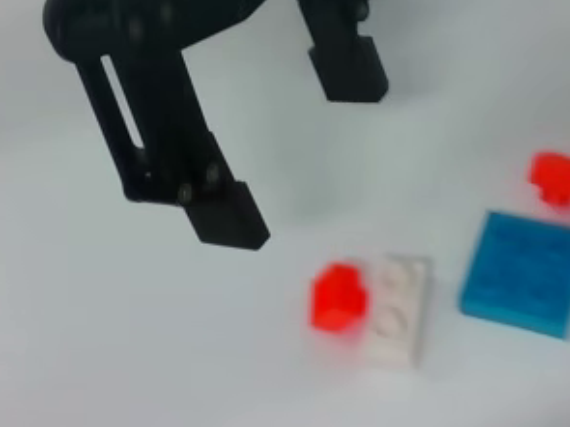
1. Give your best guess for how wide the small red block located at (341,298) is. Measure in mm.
17 mm.
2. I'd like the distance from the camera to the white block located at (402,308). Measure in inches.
13.5 in.
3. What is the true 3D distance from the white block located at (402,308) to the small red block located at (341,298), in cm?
1.9 cm.
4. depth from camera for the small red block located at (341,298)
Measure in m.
0.342 m.
